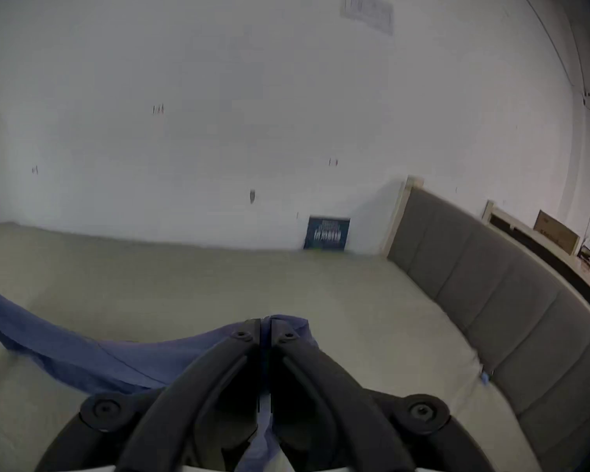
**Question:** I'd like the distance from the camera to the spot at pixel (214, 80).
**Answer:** That's 53.6 centimeters.

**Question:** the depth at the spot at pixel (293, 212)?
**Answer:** 82.0 centimeters, roughly.

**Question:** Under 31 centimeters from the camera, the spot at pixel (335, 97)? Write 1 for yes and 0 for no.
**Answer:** 0

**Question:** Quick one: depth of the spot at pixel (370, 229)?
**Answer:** Somewhere near 94.5 centimeters.

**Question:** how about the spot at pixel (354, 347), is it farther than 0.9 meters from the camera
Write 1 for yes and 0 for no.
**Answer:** 0

